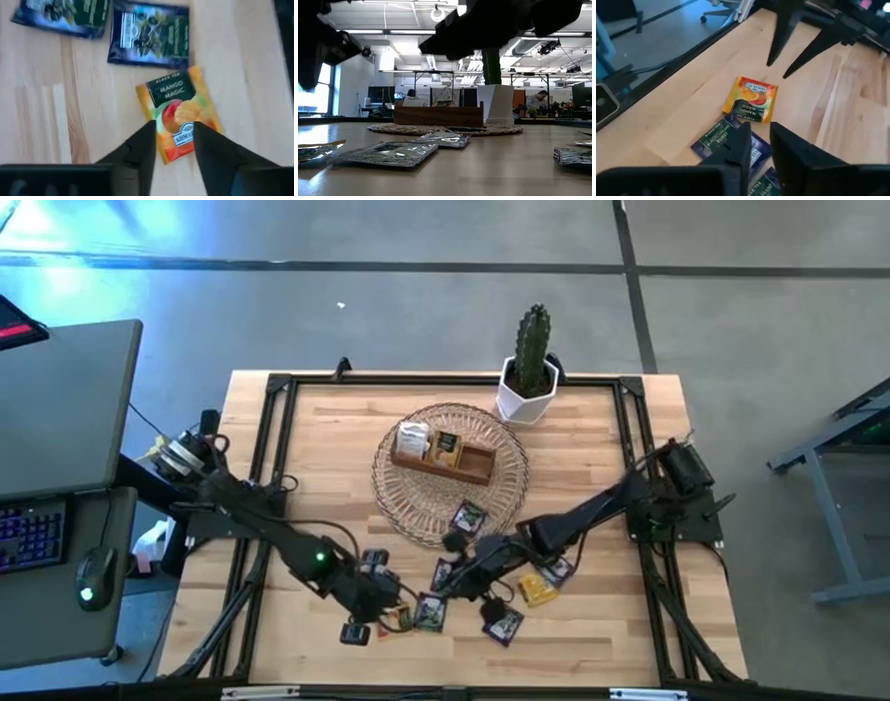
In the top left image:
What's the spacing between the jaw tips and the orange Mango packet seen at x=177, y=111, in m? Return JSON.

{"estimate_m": 0.051}

